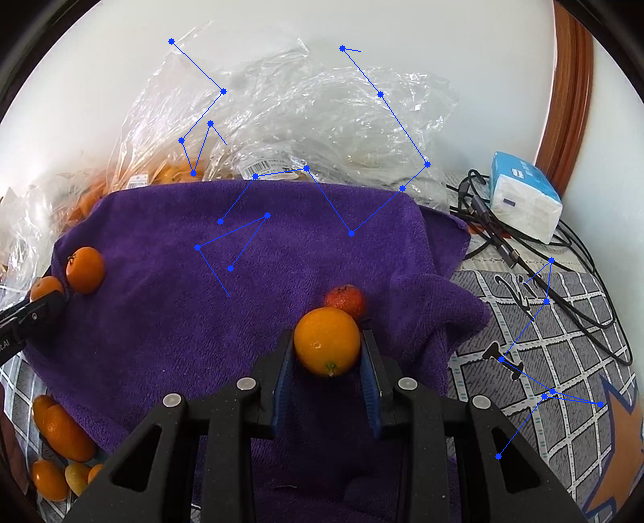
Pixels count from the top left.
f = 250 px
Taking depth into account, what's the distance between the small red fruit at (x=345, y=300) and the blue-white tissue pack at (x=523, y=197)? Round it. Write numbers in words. twenty-three centimetres
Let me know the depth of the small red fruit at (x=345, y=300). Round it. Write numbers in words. thirteen centimetres
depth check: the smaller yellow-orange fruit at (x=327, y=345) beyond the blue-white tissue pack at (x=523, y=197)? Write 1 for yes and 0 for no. 0
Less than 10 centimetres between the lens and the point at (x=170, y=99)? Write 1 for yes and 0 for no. 0
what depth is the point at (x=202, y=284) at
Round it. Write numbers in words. sixteen centimetres
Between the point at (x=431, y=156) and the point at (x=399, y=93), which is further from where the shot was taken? the point at (x=431, y=156)
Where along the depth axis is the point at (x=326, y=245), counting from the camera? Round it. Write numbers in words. eighteen centimetres
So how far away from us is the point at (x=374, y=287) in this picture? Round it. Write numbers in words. fifteen centimetres
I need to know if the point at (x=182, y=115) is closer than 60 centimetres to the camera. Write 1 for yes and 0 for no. 1
